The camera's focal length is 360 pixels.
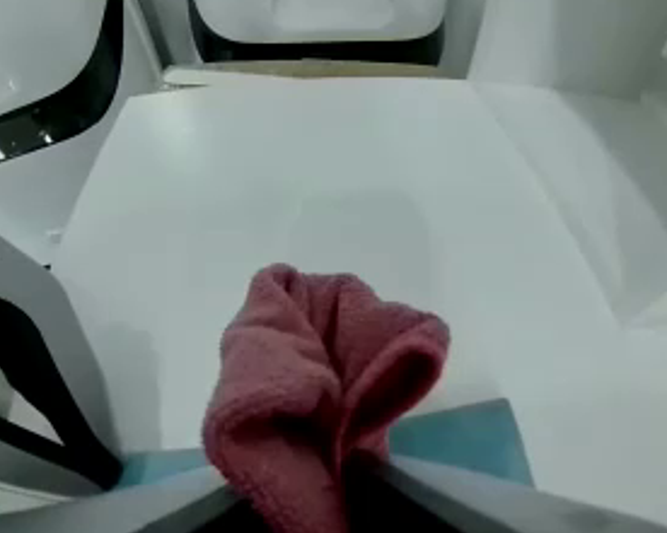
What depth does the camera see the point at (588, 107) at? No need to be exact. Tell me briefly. Estimated at 0.33 m.
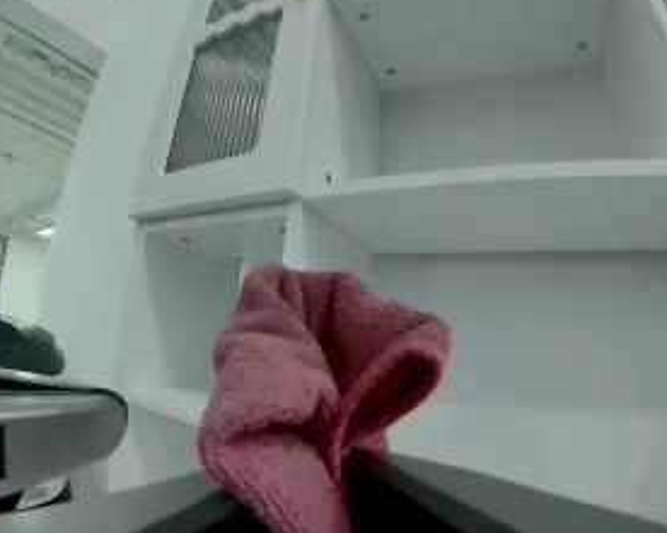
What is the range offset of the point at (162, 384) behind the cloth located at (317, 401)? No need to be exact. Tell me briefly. That's about 0.43 m.
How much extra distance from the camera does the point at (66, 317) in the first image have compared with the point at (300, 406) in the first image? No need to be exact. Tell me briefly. The point at (66, 317) in the first image sits 0.05 m further back.
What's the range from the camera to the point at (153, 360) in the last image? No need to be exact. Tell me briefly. Depth: 0.51 m.
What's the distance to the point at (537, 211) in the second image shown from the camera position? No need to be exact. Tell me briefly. The depth is 0.35 m.
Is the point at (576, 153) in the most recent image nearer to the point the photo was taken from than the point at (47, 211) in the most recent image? yes
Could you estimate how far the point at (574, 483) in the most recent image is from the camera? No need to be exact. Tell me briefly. Maybe 0.40 m.
